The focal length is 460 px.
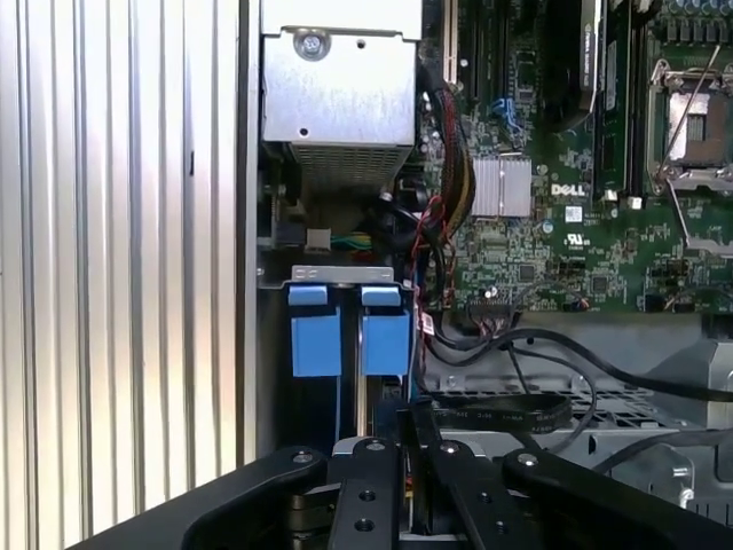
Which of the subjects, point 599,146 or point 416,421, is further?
point 599,146

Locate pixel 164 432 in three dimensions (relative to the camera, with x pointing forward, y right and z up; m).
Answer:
(0.344, -0.154, -0.116)

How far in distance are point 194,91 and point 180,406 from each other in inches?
9.46

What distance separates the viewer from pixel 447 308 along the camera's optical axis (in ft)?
1.108

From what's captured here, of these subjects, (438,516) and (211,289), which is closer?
(438,516)

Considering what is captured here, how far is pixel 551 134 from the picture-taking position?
33.9cm

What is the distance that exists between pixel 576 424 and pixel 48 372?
37.0 cm

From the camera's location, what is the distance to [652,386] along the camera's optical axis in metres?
0.301

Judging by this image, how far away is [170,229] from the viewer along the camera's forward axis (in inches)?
13.46

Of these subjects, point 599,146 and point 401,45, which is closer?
point 401,45

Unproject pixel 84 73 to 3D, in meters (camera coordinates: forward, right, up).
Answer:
(0.333, -0.209, 0.154)

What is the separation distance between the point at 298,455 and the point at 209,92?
32.0cm

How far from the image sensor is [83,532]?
13.41 inches

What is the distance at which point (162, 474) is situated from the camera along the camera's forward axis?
0.345 meters

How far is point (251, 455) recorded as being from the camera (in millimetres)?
189

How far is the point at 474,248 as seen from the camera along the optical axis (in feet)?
1.101

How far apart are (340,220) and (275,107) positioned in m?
0.149
